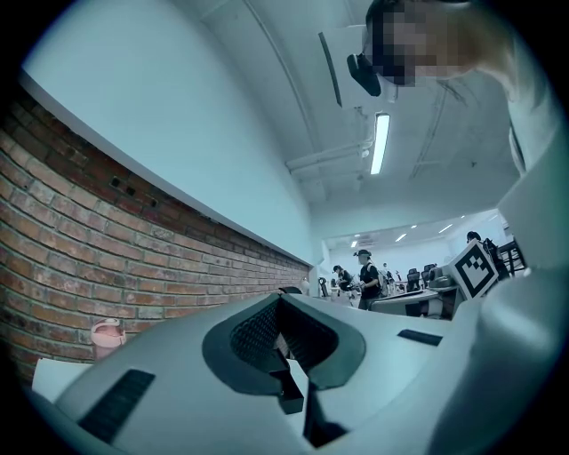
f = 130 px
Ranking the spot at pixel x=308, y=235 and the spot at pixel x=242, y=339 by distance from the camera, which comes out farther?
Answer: spot at pixel x=308, y=235
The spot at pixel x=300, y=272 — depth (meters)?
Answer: 2.47
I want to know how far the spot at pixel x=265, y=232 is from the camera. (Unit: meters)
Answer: 1.15
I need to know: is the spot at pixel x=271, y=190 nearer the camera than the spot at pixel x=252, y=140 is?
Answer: no
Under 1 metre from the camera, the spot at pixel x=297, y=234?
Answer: no
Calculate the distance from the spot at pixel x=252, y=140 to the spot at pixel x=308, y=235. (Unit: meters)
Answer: 2.13
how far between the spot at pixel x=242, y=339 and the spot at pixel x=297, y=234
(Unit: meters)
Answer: 2.03
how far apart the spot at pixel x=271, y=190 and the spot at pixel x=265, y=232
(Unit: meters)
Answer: 0.50
